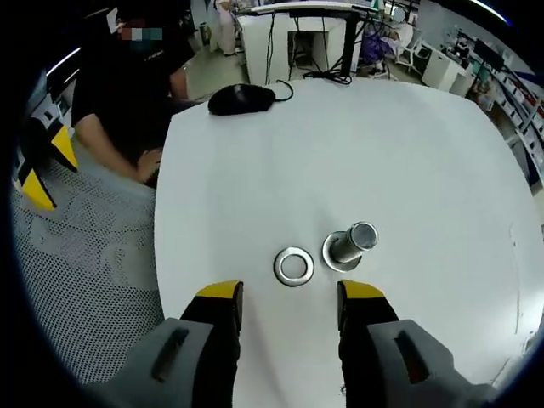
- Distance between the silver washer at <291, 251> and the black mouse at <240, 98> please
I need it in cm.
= 23.2
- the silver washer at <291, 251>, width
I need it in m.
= 0.036
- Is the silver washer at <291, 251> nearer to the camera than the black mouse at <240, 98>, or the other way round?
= silver washer
